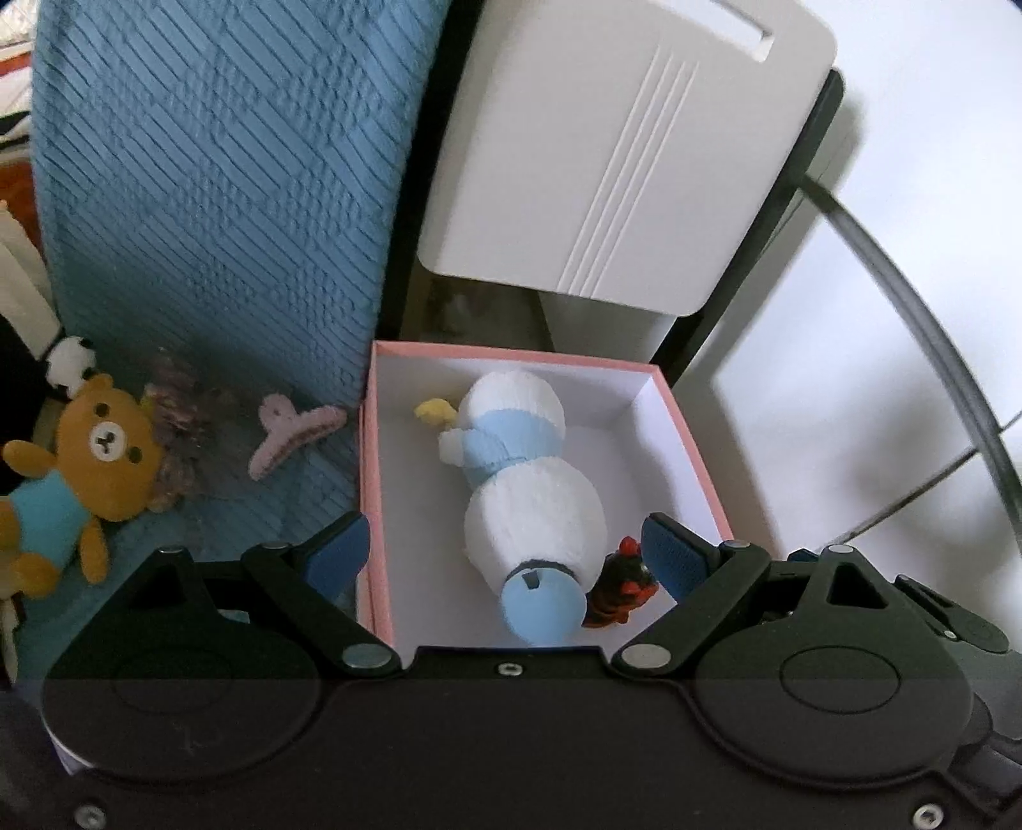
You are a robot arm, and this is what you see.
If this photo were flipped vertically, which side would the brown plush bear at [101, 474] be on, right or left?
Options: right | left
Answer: left
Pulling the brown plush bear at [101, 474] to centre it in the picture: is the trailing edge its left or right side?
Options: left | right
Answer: left
